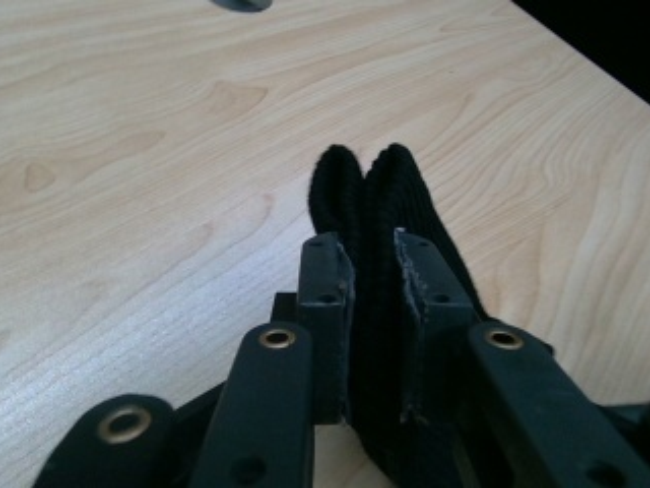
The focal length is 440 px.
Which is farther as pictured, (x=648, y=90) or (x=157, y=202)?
(x=648, y=90)

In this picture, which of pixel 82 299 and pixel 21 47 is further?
pixel 21 47

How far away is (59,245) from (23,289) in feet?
0.070

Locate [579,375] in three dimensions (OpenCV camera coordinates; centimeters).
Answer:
(11.7, 6.0, 20.2)

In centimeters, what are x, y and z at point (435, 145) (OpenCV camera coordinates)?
(6.6, -5.9, 26.4)

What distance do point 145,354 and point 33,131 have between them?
0.117 meters

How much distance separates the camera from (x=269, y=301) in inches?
7.10

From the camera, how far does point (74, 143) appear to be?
0.644 ft

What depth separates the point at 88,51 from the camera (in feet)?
0.753

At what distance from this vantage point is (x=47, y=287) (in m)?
0.160

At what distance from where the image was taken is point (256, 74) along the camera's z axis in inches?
10.08

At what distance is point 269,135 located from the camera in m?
0.232

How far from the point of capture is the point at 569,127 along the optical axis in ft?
1.037

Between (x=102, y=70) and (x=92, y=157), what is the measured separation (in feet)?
0.197

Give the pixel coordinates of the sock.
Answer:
(388, 204)

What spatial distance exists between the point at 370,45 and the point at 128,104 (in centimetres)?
16.9

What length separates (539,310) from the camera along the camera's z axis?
0.711 feet

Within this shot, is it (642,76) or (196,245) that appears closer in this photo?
(196,245)
